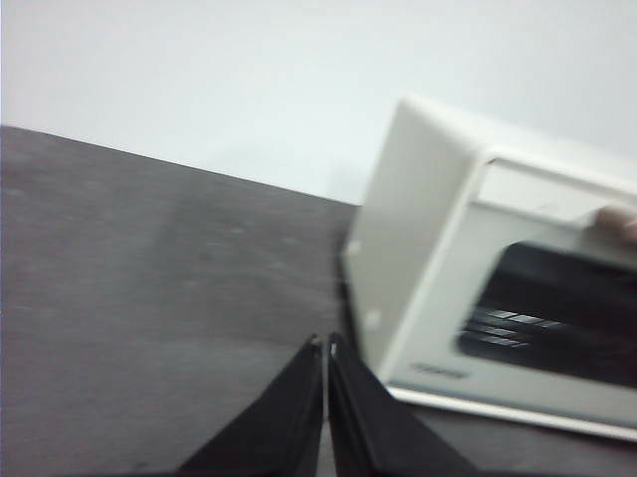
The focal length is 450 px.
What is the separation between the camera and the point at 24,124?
650 mm

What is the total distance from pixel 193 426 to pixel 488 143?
9.57 inches

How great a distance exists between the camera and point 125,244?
0.45 m

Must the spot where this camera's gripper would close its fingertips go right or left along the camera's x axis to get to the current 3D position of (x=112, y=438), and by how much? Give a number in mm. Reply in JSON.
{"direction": "left", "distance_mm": 122}

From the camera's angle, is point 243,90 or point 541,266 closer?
point 541,266

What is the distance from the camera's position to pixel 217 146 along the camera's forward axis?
27.08 inches

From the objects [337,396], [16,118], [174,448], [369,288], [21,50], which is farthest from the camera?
[16,118]

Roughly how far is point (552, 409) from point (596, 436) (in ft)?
0.28

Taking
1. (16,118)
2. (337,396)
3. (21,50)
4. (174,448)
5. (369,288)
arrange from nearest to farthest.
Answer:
1. (337,396)
2. (174,448)
3. (369,288)
4. (21,50)
5. (16,118)

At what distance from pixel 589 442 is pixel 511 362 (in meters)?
0.14

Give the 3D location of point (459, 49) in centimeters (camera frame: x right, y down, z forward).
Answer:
(19.1, -27.2, 65.0)

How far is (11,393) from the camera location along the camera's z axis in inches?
10.45

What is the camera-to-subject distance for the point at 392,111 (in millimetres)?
686

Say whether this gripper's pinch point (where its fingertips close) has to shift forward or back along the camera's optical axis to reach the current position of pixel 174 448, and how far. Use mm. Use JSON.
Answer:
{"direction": "forward", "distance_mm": 140}

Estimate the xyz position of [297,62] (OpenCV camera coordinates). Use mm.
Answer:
(-41, -252, 643)

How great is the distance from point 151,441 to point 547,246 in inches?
10.22

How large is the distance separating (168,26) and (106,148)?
0.20 m

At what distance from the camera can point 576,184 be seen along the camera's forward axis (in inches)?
10.02

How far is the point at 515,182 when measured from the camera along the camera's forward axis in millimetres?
251

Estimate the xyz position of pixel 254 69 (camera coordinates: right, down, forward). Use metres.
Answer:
(-0.102, -0.242, 0.643)

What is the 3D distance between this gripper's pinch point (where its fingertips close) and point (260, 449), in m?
0.05

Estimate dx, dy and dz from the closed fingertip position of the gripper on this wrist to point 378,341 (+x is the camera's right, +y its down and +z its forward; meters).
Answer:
(0.037, 0.044, 0.199)

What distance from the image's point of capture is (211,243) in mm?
501

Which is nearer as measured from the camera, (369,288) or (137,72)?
(369,288)

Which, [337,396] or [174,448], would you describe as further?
[174,448]

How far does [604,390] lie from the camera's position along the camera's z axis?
33.1 centimetres

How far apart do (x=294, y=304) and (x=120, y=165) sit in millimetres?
364
